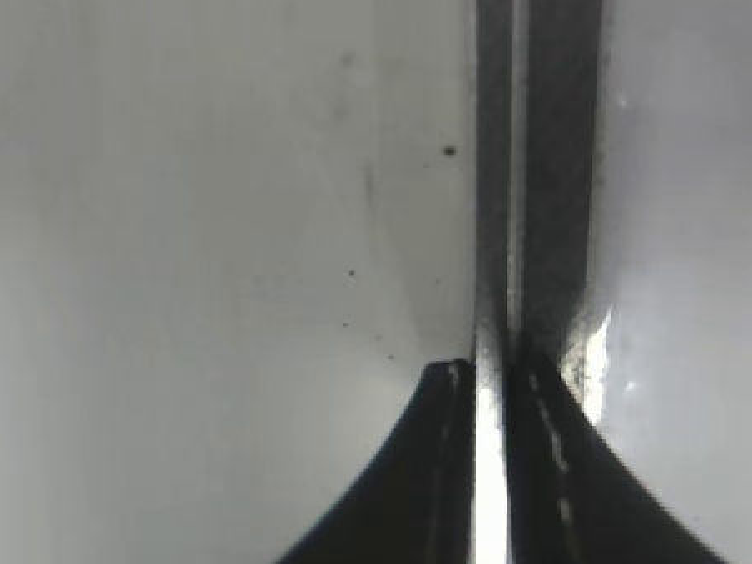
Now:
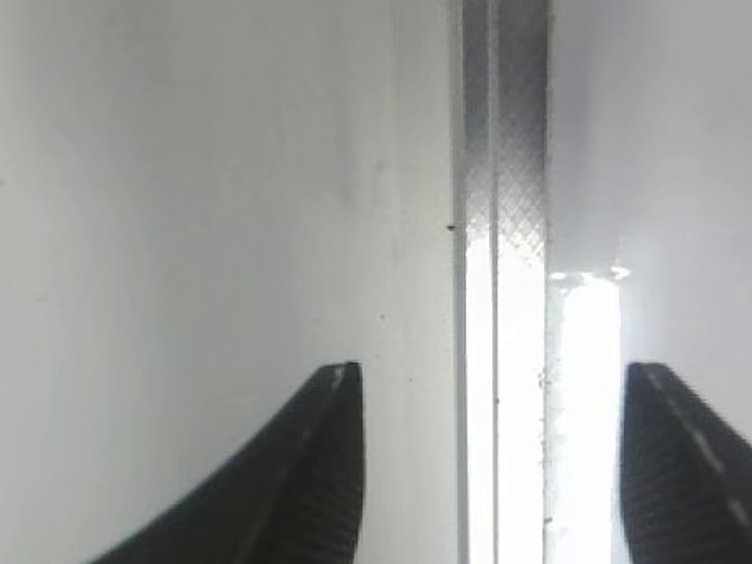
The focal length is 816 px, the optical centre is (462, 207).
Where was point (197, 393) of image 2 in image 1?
[76, 378]
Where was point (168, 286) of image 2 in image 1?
[18, 229]
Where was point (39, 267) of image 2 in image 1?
out of view
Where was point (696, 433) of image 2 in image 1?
on the gripper
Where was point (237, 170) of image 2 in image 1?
[104, 52]
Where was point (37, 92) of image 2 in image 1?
out of view
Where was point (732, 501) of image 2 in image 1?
on the gripper
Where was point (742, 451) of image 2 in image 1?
on the gripper
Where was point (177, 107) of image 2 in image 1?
out of view
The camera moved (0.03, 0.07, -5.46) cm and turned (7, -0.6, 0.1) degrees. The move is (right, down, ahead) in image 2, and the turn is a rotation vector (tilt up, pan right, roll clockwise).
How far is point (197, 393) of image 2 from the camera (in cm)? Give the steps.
Same point in image 1: (76, 378)
Lens distortion: small
With the camera's turn undone = (76, 378) rotated by (-7, 0.6, -0.1) degrees = (74, 485)
Disparity in x = 74 - 197 = -123 px
Pixels from centre = 74 - 462 = -388 px
Depth = (focal length * move right - pixels from centre * move ahead) / disparity = (816 * 0.03 - (-388) * (-5.46)) / (-123) = (24.48 - 2118.48) / (-123) = -2094 / (-123) = 17.0 cm
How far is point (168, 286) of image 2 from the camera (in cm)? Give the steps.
Same point in image 1: (18, 229)
Lens distortion: small
With the camera's turn undone = (18, 229) rotated by (-7, 0.6, -0.1) degrees = (24, 330)
Disparity in x = 24 - 168 = -144 px
Pixels from centre = 24 - 462 = -438 px
Depth = (focal length * move right - pixels from centre * move ahead) / disparity = (816 * 0.03 - (-438) * (-5.46)) / (-144) = (24.48 - 2391.48) / (-144) = -2367 / (-144) = 16.4 cm
